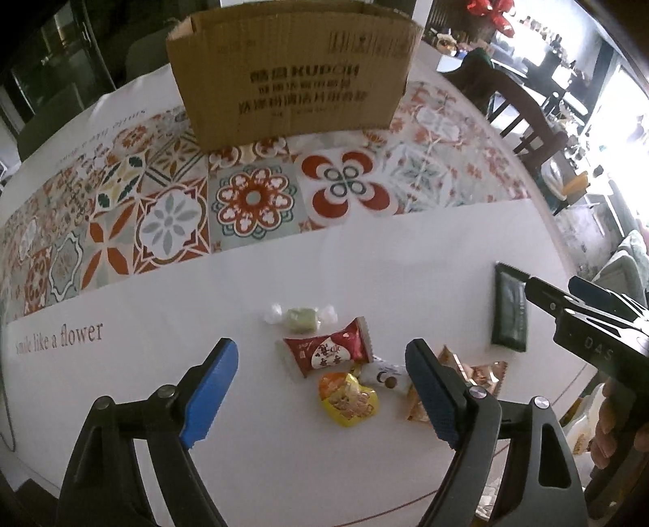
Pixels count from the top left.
> Report the point-to-point distance between the red packet located at 329,351 and the patterned runner located at 243,199. Report lengths in cm.
About 15.6 cm.
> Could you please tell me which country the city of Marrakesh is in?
Morocco
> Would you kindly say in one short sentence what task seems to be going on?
Hand-held grippers seem to be getting ready to pick up wrapped snacks from the table.
> Kindly provide the distance between the yellow packet located at 349,401 and pixel 116,275. Report lengths in cm.
Around 24.0 cm, point to point.
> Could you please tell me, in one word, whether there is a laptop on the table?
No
> Measure the straight-line distance from the open cardboard box located at 290,77 to the pale green candy located at 302,318. Report lengths in cm.
About 21.0 cm, straight-line.
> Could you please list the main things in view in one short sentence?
There are several wrapped snacks, a cardboard box, a patterned tablecloth, black grippers, part of a hand and a wooden chair.
